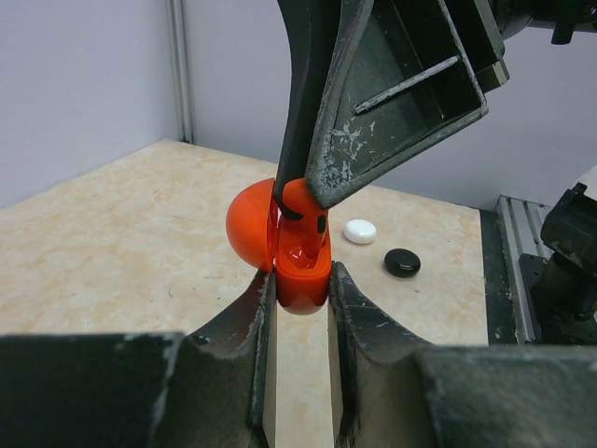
### Say the depth of the spot at 184,49.
801 mm.

### In this picture, how far from the camera is the spot at 370,228?
554 mm.

### distance the spot at 370,228 and the spot at 124,148
537 mm.

### How far is it from the spot at 52,180 over to the spot at 240,22?
469 mm.

